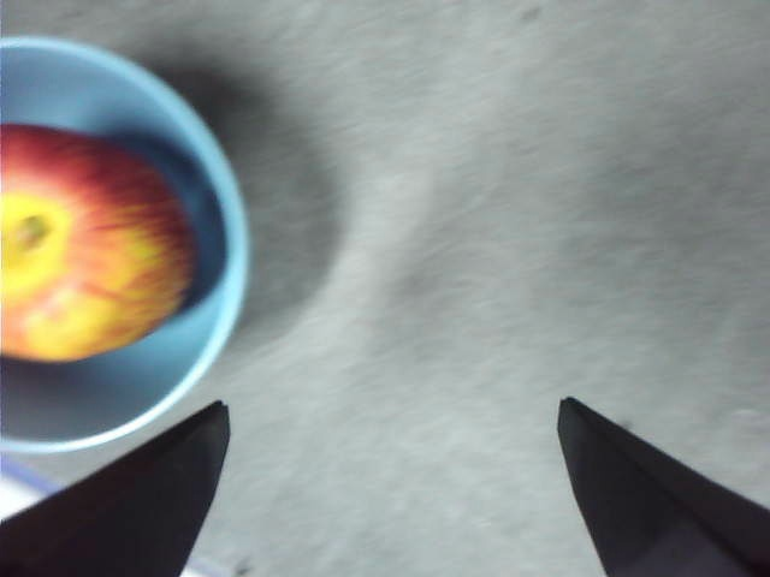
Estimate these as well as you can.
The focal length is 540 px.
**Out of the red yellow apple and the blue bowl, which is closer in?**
the red yellow apple

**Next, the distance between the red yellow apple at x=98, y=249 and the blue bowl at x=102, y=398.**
6.0 centimetres

